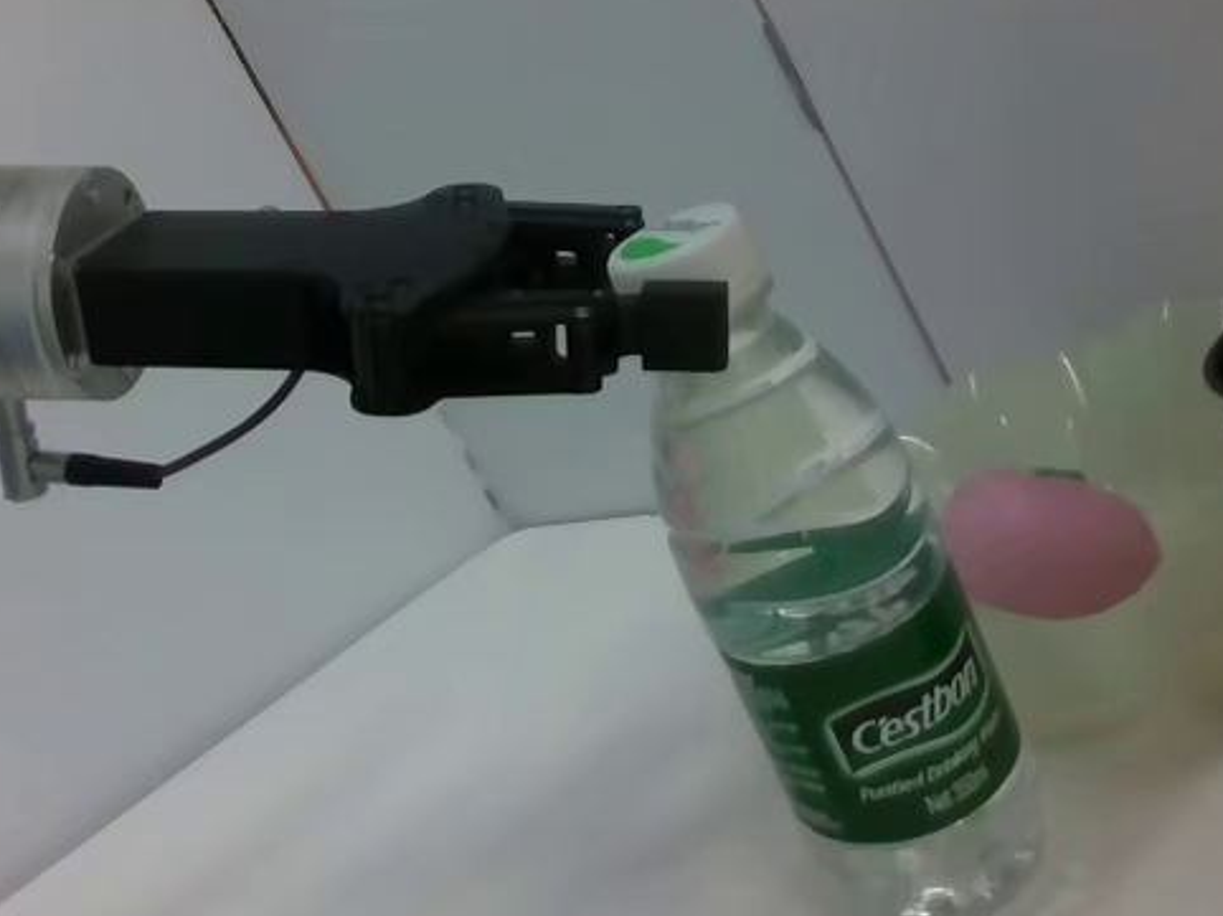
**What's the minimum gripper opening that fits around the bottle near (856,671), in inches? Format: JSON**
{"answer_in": 2.4}

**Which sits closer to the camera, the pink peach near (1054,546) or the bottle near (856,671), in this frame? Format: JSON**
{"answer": "bottle"}

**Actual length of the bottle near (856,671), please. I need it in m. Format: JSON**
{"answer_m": 0.184}

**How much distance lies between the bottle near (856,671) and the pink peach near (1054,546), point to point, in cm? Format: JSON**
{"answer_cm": 13.1}

